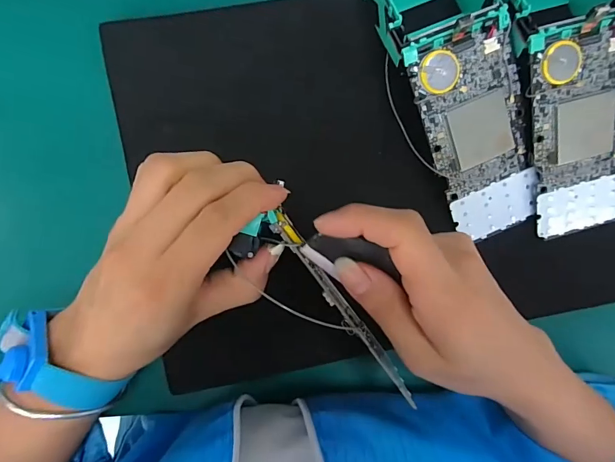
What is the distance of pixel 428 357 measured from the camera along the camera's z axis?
181mm

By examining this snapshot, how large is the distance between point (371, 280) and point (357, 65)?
152 mm

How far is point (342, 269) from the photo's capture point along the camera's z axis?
18.8 cm

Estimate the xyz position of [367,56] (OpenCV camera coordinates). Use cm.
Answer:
(4.0, -11.6, 25.8)

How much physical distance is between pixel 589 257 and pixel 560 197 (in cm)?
6.6

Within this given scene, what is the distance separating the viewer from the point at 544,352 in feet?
0.715

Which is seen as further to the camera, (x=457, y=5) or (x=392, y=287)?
(x=457, y=5)

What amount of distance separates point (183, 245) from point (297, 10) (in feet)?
0.568

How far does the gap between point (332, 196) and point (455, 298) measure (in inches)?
4.92

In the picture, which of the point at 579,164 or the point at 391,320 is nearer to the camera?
the point at 391,320

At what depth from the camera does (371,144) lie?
0.876ft

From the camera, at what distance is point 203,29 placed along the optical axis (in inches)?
10.28

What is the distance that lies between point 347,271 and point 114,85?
7.80 inches

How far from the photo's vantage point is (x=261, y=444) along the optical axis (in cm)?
21.1

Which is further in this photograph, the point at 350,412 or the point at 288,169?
the point at 288,169

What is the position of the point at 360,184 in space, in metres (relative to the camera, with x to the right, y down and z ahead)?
(0.037, -0.032, 0.272)

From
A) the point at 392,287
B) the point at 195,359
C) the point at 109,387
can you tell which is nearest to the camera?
the point at 392,287

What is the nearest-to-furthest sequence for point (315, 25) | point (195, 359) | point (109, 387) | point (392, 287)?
point (392, 287) < point (109, 387) < point (315, 25) < point (195, 359)

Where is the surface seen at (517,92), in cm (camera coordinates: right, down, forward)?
(13.2, -8.7, 24.0)

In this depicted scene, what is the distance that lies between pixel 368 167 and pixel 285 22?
0.357 feet

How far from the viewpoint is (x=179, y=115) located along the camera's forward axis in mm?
268

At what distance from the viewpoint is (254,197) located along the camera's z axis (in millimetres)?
187

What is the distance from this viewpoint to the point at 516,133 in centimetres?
25.1
